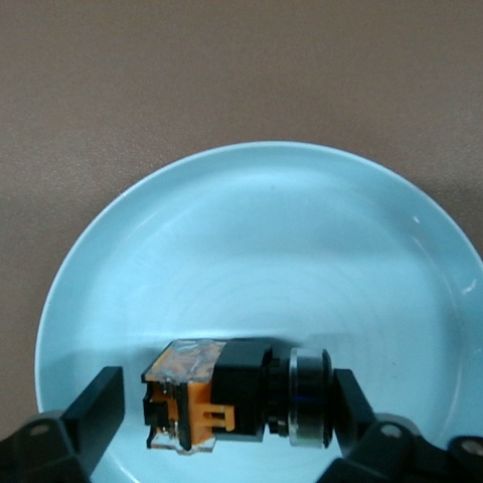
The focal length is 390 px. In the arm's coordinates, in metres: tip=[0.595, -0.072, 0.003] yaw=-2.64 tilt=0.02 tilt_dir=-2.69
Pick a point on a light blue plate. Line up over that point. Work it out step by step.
Light blue plate: pixel (301, 244)
Going straight down, the gripper lands at: (227, 393)
Gap right in the image ≈ 0.032 m
Gap up in the image ≈ 0.062 m
Image right, in the arm's axes = (cos(yaw), sin(yaw)) = (cos(-2.64), sin(-2.64)) = (-0.877, -0.481)
Image up, in the arm's axes = (-sin(yaw), cos(yaw)) = (0.481, -0.877)
Move = gap right × image right + gap up × image up = 0.032 × (-0.877, -0.481) + 0.062 × (0.481, -0.877) = (0.002, -0.070) m
New position = tip + move = (0.595, -0.072) + (0.002, -0.070) = (0.597, -0.142) m
Length of the move = √(0.002² + (-0.070)²) = 0.070 m
Lined up before the move (within 0.02 m)? 0.070 ≥ 0.02, so no
